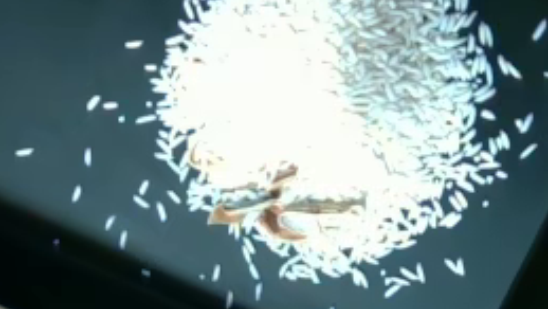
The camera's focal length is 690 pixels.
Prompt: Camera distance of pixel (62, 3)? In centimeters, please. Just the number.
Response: 24.4

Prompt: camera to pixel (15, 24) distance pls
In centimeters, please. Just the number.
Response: 24.8

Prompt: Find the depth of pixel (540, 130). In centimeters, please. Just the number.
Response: 22.5

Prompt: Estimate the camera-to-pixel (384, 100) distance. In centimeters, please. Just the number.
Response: 23.0

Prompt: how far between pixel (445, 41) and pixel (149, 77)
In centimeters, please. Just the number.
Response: 10.0

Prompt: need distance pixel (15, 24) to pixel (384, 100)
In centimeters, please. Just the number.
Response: 13.2

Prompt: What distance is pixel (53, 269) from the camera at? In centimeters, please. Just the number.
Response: 24.8

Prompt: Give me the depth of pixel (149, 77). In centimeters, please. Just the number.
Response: 24.1

